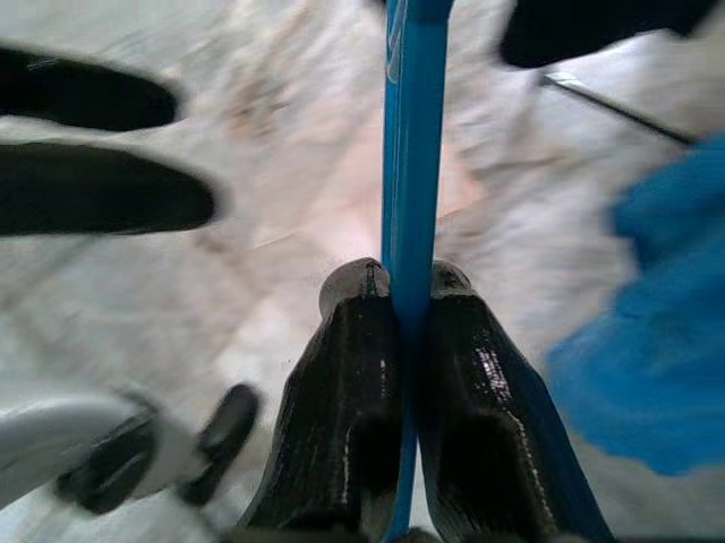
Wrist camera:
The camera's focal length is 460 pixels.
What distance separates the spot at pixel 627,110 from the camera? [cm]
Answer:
86.6 cm.
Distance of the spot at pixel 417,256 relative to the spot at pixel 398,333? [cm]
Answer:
1.2 cm.
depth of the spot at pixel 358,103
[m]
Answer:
0.960 m.
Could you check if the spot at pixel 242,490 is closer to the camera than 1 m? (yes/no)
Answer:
Yes.
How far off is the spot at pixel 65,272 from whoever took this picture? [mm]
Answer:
916 mm.
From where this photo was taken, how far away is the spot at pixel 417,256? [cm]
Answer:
7.2 cm.
